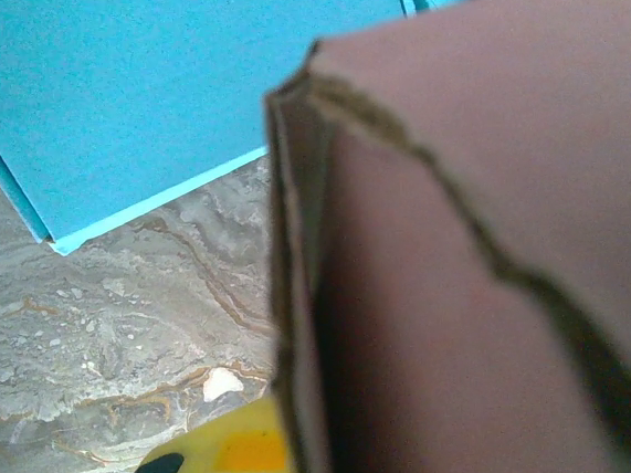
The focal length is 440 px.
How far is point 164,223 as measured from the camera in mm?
208

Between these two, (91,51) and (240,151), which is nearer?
(91,51)

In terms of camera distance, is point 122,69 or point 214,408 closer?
point 122,69

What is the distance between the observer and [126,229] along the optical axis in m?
0.201

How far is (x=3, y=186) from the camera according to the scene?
0.502 ft

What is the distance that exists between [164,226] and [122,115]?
5.9 cm

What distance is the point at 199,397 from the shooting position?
0.738 ft

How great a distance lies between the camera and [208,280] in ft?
0.723

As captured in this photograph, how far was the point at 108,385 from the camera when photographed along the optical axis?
0.205m

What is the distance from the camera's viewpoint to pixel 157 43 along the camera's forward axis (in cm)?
16.9

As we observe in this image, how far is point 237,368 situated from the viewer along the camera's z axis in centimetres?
23.3

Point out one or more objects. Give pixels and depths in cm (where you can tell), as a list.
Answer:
- brown box wall [454,312]
- flat blue panel [179,90]: 17.5 cm

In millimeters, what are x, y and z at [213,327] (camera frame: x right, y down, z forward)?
(-53, 47, 224)

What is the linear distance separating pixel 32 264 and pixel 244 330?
4.09 inches

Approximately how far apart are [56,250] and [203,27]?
108 millimetres

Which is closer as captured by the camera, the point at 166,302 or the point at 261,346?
the point at 166,302

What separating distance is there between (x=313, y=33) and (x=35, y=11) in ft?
0.355

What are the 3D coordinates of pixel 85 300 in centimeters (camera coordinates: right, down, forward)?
(-10.5, 2.9, 19.6)
